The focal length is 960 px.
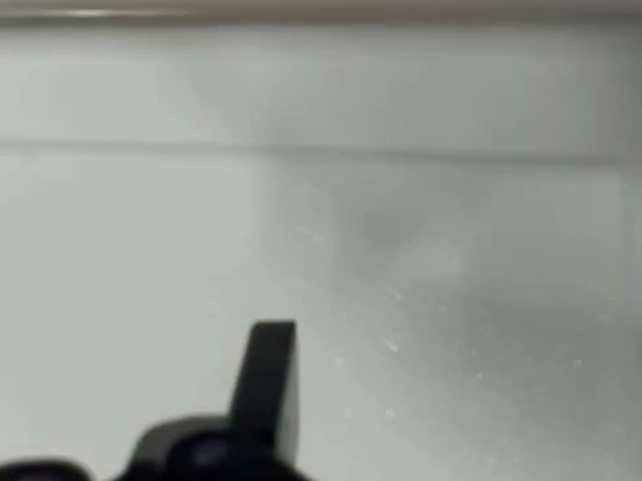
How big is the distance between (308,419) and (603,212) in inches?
2.89

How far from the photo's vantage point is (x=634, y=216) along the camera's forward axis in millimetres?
159

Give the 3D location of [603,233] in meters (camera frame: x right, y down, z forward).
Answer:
(0.048, -0.001, 0.162)

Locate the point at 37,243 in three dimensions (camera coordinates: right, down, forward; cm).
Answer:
(-5.8, 0.1, 20.1)

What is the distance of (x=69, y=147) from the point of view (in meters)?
0.189

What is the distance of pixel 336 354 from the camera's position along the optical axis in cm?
18.8

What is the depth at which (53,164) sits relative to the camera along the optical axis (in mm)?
192

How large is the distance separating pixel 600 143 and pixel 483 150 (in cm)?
1.9

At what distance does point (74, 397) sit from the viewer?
0.697ft

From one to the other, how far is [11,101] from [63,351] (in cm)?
5.4

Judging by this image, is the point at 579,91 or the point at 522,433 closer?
the point at 579,91

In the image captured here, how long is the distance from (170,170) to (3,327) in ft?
0.191

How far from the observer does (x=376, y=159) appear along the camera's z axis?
17.0cm

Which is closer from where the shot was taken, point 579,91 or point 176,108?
point 579,91

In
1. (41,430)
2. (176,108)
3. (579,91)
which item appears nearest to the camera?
(579,91)

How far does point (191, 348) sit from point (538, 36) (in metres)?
0.094

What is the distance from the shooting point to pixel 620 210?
0.159 metres

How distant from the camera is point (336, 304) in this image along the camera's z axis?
18.4 cm

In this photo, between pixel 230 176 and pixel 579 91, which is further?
pixel 230 176

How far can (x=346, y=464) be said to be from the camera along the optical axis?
0.644 ft

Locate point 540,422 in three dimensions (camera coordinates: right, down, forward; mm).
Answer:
(41, 34, 179)

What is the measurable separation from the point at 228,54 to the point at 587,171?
0.065 meters

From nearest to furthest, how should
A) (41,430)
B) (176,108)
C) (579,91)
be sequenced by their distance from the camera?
(579,91)
(176,108)
(41,430)
